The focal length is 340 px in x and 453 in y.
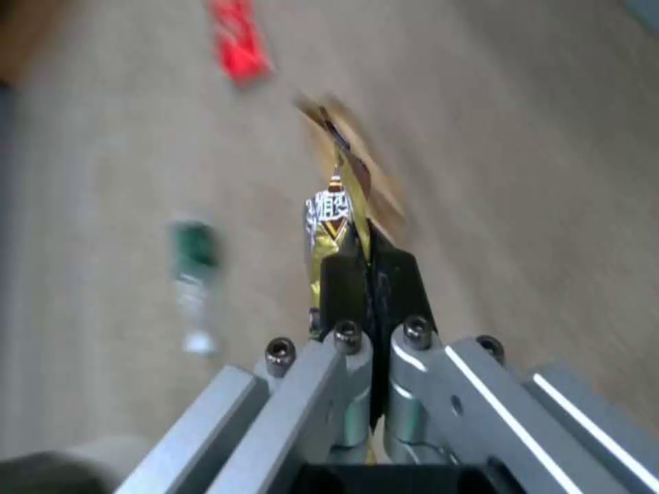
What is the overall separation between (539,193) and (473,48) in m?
0.163

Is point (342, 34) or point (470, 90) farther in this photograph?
point (342, 34)

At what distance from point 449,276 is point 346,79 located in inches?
10.50

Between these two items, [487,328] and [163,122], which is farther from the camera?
[163,122]

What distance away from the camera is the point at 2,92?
1114 mm

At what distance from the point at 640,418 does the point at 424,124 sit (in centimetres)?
30.0

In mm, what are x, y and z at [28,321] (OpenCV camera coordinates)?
(-707, 131, 776)

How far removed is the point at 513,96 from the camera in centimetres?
37.8

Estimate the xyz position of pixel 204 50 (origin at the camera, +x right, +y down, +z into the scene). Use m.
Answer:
(-0.256, -0.300, 0.674)

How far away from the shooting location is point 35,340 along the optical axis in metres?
0.743

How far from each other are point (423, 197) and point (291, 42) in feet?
1.059

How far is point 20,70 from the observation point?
3.630 ft

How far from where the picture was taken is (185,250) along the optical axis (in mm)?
493

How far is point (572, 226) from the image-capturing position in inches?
12.90

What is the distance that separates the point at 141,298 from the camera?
0.603m

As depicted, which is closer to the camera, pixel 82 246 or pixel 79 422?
pixel 79 422

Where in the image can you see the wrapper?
(329, 226)

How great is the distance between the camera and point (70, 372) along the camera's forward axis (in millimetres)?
659
